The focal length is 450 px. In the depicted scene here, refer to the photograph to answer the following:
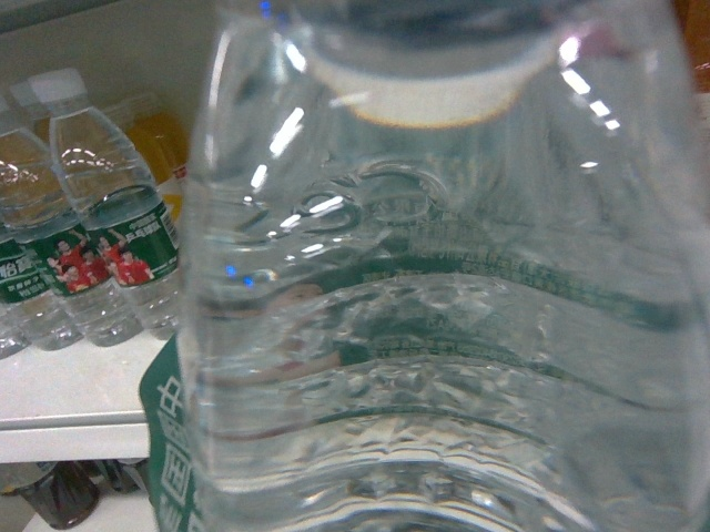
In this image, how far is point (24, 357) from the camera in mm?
430

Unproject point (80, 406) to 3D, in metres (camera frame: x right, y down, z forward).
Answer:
(-0.225, 0.103, 0.349)

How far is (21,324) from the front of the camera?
414 mm

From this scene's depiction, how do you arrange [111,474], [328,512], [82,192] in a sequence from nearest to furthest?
[328,512]
[82,192]
[111,474]

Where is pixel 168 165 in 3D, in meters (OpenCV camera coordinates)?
(-0.215, -0.122, 0.486)

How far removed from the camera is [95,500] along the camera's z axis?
62.6 cm

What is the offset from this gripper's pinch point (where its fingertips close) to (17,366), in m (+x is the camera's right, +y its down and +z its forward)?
(-0.340, 0.063, 0.319)

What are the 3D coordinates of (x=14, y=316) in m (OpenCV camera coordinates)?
(-0.323, 0.037, 0.408)

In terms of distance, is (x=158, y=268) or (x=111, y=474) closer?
(x=158, y=268)

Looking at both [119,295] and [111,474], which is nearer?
[119,295]

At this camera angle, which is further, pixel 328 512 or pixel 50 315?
pixel 50 315

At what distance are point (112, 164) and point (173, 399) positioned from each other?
287 millimetres

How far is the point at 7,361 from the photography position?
0.430m

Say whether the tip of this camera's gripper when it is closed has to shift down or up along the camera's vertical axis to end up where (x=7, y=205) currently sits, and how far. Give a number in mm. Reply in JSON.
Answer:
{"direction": "up", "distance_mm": 78}

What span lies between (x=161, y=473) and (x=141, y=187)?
0.297m

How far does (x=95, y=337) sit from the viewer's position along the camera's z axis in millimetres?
410

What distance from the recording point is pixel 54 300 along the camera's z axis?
0.407 meters

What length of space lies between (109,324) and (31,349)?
11.0cm

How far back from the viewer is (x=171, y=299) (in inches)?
14.95

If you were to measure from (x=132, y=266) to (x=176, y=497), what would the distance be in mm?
295

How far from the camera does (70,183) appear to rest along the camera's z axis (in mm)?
332

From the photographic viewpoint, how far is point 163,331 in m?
0.398

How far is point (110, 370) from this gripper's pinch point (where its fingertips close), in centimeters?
36.6

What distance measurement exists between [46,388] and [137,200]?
0.618 feet

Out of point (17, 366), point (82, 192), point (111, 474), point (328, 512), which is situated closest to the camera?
point (328, 512)
